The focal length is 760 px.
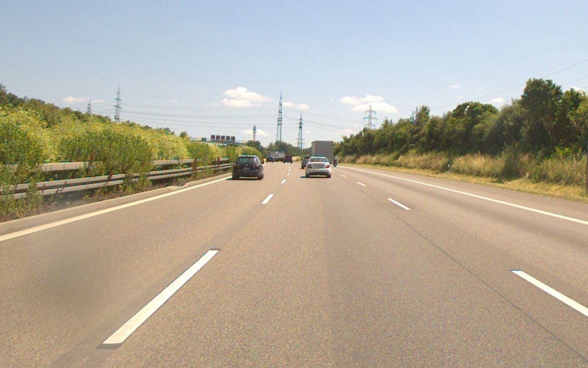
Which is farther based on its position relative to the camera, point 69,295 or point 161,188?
point 161,188

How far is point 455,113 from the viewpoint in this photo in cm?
7544

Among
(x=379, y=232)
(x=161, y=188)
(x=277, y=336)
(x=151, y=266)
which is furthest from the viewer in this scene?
(x=161, y=188)

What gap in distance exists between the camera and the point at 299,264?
1086 centimetres

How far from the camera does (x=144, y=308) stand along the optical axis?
25.5 feet

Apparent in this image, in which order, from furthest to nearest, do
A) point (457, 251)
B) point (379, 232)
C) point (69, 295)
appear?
point (379, 232) → point (457, 251) → point (69, 295)

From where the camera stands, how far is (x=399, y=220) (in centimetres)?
1834

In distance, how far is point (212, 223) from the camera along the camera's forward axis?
17.4 meters

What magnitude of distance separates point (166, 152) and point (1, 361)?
97.8 ft

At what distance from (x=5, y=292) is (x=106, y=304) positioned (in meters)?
1.51

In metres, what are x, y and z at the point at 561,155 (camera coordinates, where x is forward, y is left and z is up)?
(46.81, -16.87, 1.67)

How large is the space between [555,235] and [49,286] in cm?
1029

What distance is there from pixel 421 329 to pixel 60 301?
3821 mm

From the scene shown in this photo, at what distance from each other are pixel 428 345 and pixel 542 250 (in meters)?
7.34

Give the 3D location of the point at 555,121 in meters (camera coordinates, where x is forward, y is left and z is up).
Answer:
(52.84, -18.66, 4.21)

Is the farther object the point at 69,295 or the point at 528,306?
the point at 69,295

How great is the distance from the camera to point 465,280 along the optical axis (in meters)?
9.44

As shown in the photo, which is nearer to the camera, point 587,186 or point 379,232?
point 379,232

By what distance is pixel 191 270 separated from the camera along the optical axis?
10566 mm

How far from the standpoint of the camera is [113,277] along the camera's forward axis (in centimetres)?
970

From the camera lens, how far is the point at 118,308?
7760 mm

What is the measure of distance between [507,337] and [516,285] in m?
2.65

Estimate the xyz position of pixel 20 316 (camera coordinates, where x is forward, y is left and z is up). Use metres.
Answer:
(7.36, 2.56, -1.18)
